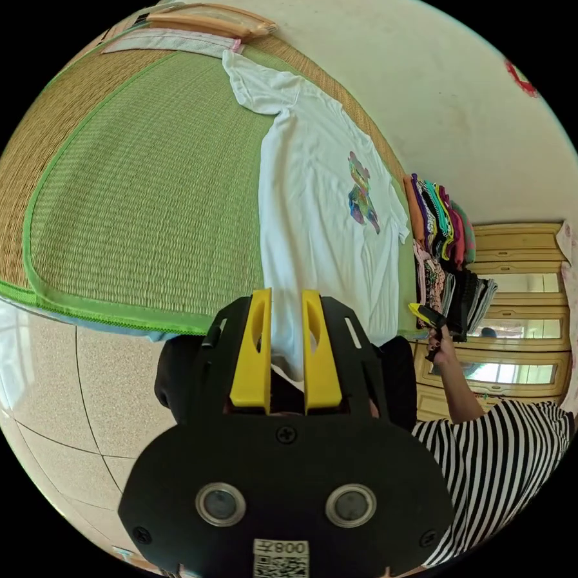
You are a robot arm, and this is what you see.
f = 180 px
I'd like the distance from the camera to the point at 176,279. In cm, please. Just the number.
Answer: 18.6
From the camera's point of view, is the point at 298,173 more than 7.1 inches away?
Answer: Yes
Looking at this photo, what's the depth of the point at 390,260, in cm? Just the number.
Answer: 62.0
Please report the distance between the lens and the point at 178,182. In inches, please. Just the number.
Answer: 7.4
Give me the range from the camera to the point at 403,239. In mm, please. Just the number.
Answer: 744
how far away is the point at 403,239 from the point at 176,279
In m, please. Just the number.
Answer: 0.897
